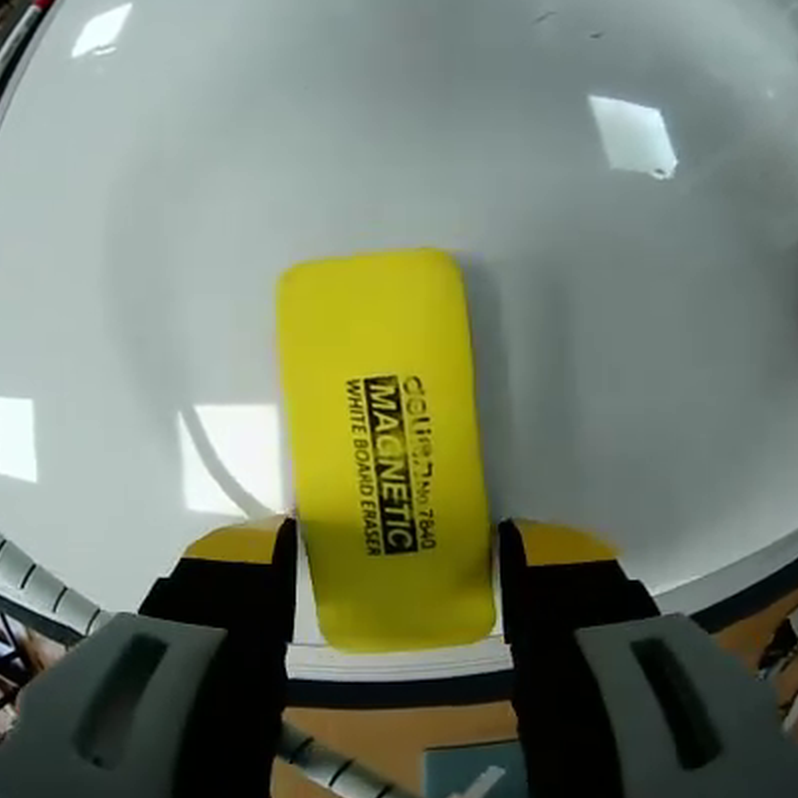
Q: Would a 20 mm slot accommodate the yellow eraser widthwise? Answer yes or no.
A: no
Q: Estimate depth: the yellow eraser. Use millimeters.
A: 96
